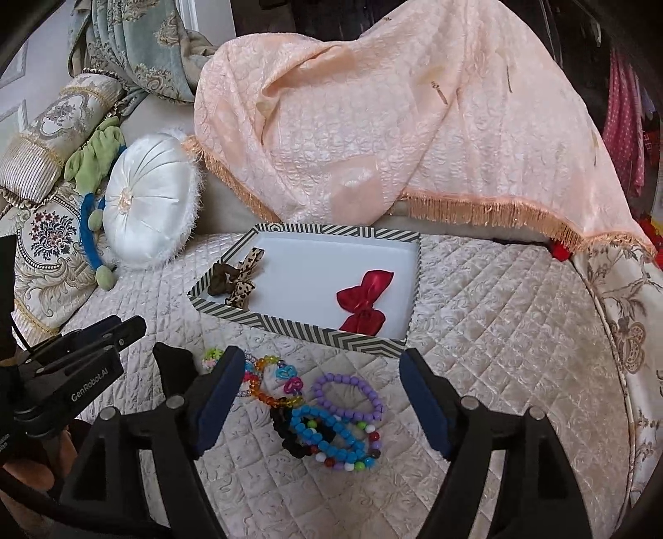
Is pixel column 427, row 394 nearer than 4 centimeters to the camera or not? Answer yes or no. no
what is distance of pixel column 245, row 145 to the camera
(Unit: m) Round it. 0.45 meters
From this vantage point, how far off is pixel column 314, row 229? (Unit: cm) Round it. 47 centimeters
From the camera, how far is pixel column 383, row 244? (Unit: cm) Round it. 44 centimeters
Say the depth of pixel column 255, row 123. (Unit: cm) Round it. 43 centimeters
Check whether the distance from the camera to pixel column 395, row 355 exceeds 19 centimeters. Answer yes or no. yes
